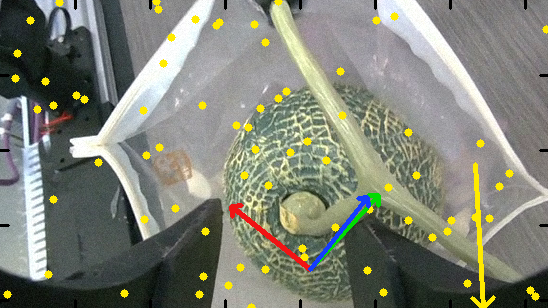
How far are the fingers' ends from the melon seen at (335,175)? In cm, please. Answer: I'd put it at 2.7 centimeters.
